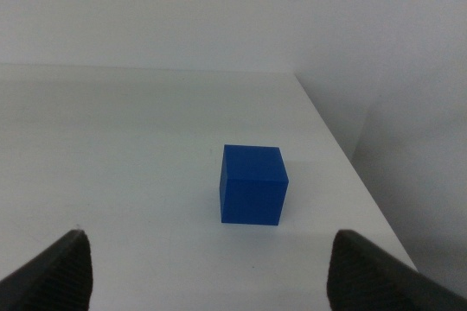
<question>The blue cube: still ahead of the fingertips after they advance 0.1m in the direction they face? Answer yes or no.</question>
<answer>Yes.</answer>
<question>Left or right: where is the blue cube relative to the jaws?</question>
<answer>It's right for the blue cube.</answer>
